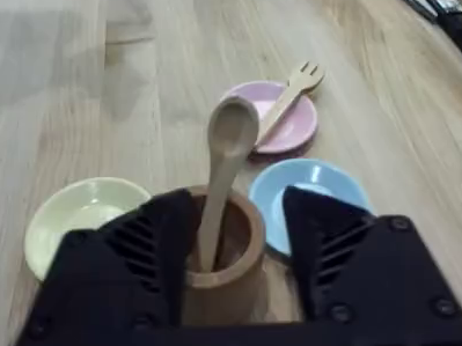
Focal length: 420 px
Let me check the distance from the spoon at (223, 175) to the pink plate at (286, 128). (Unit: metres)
0.121 m
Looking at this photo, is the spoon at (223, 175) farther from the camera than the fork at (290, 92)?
No
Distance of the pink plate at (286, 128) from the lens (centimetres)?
32.0 cm
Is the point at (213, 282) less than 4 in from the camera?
No
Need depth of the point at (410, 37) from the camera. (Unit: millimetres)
414 mm
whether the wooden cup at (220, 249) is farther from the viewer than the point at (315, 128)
No
